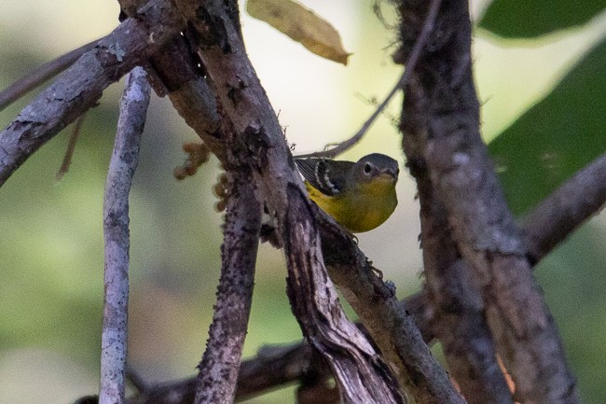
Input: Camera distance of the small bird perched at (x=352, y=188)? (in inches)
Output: It's roughly 33.4 in from the lens.
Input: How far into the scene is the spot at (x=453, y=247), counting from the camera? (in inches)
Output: It's roughly 27.5 in from the lens.
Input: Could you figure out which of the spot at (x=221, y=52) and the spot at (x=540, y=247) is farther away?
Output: Looks like the spot at (x=540, y=247).
